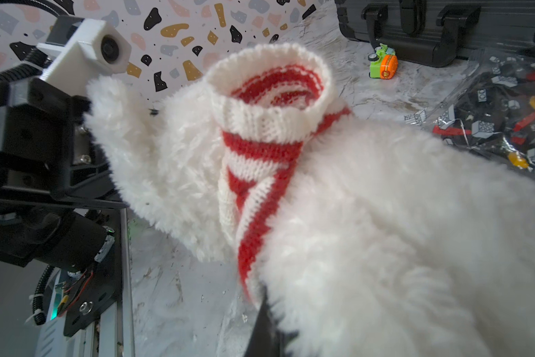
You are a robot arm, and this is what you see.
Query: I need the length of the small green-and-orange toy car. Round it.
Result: 0.05 m
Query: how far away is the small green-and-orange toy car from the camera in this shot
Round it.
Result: 0.32 m
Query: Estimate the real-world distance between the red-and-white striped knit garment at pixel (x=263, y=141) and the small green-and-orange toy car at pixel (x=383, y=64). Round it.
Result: 0.32 m
